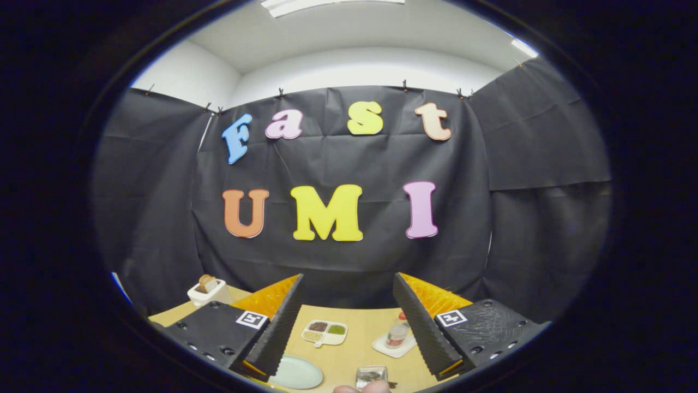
depth reading for pixel (437,80) ... 33 in
farthest of pixel (302,323) and pixel (287,193) ... pixel (287,193)
estimated depth of pixel (387,150) ... 33 in
viewer distance to pixel (268,156) ... 34 in
pixel (328,160) z distance from camera ... 33 in
pixel (478,272) camera depth ... 28 in
real distance pixel (268,156) to pixel (437,80) ... 50 in
pixel (287,193) distance from pixel (478,272) ... 46 in
